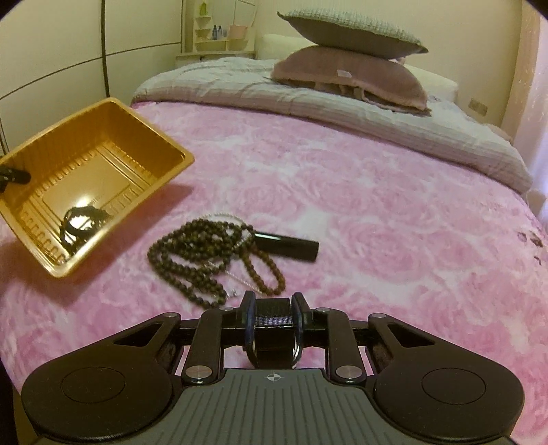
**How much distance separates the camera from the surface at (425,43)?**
47.7 inches

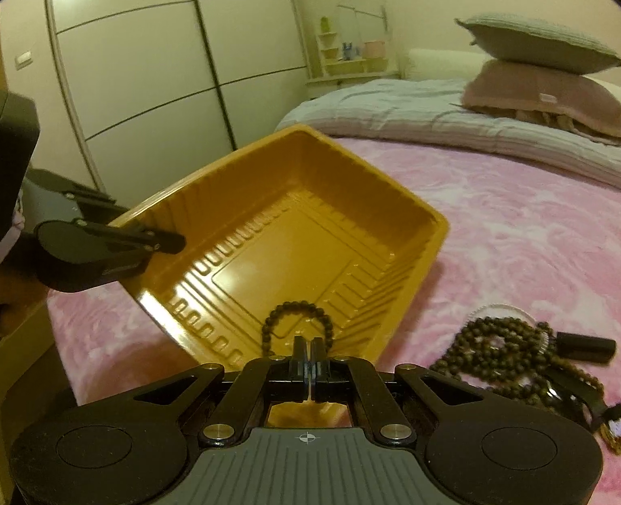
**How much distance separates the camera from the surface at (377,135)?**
29.1 inches

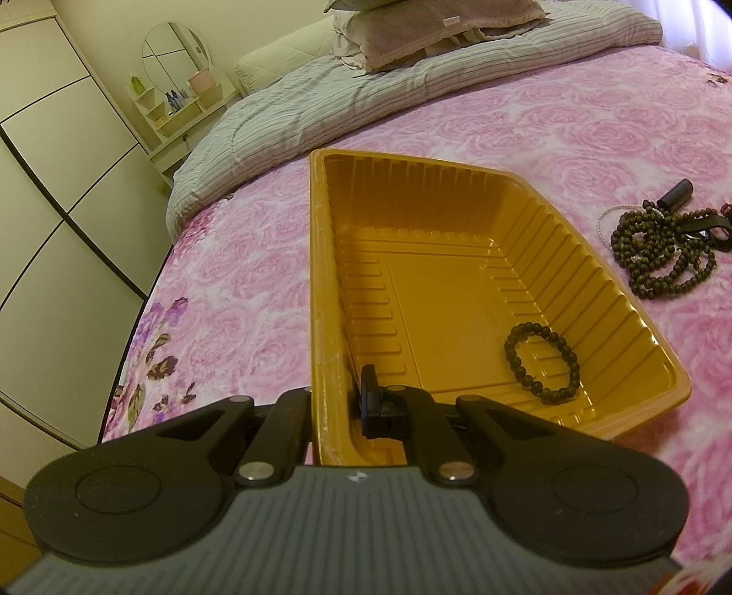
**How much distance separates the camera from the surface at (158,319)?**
19.7 inches

